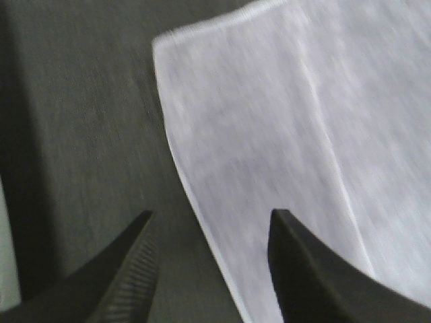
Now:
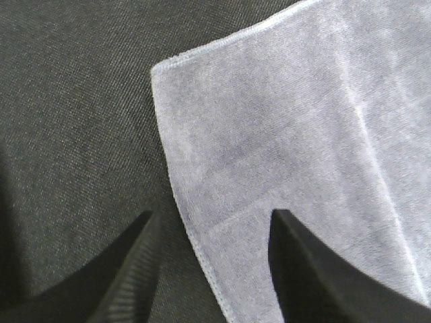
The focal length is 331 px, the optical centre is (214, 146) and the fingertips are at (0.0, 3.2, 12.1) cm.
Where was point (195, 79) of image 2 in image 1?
[187, 53]
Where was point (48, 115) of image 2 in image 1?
[71, 80]
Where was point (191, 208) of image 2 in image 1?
[183, 158]
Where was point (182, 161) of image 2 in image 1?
[177, 120]
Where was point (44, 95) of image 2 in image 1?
[68, 65]
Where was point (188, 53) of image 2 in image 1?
[181, 30]
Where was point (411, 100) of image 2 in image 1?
[355, 80]
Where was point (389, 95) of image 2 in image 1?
[337, 76]
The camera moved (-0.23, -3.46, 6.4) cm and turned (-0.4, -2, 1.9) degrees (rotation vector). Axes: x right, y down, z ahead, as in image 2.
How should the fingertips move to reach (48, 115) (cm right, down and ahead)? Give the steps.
In image 1: (71, 80)
Lens distortion: small
With the camera's turn undone = (71, 80) rotated by (0.4, 2, -1.9) degrees = (82, 83)
Parallax in x = 82 - 48 = 34 px
Pixels from centre = 82 - 214 = -132 px
Depth = (focal length * move right - pixels from centre * move ahead) / parallax = (331 * (-0.23) - (-132) * 6.4) / 34 = (-76.13 - (-844.8)) / 34 = 768.67 / 34 = 22.6 cm
Right of the camera = (x - centre x) * depth / focal length = (48 - 214) * 22.6 / 331 = -11.3 cm
Down from the camera = (y - centre y) * depth / focal length = (115 - 146) * 22.6 / 331 = -2.1 cm
Offset = (right, down, depth) - fingertips = (-11.3, -2.1, 22.6) - (0.0, 3.2, 12.1) = (-11.3, -5.3, 10.5) cm
Between the fingers? no
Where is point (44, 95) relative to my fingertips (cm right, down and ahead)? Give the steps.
In image 1: (68, 65)
Lens distortion: small
With the camera's turn undone = (68, 65) rotated by (0.4, 2, -1.9) degrees = (79, 68)
Parallax in x = 79 - 44 = 35 px
Pixels from centre = 79 - 214 = -135 px
Depth = (focal length * move right - pixels from centre * move ahead) / parallax = (331 * (-0.23) - (-135) * 6.4) / 35 = (-76.13 - (-864)) / 35 = 787.87 / 35 = 22.5 cm
Right of the camera: about -11.4 cm
Down from the camera: about -3.4 cm
Offset = (right, down, depth) - fingertips = (-11.4, -3.4, 22.5) - (0.0, 3.2, 12.1) = (-11.4, -6.6, 10.4) cm
Between the fingers? no
